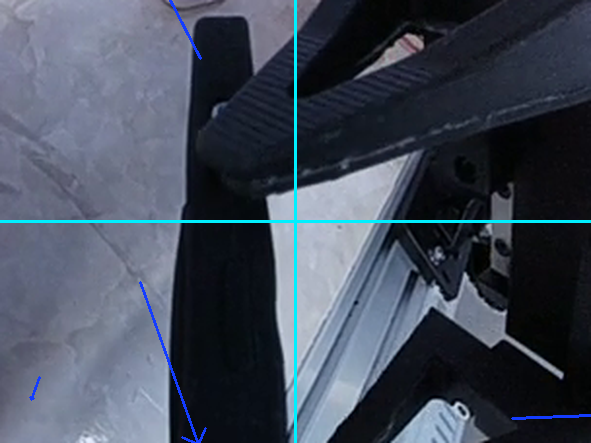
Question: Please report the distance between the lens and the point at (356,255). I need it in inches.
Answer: 16 inches

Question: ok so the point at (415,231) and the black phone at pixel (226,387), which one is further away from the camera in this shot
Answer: the point at (415,231)

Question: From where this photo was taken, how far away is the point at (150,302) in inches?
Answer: 11 inches

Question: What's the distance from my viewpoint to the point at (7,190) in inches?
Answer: 9 inches

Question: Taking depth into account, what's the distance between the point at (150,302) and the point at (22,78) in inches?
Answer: 4 inches

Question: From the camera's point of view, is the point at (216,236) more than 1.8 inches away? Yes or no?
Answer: yes

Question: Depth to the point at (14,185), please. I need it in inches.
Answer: 9 inches

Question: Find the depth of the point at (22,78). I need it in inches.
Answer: 10 inches

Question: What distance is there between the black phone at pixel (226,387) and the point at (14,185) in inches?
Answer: 8 inches

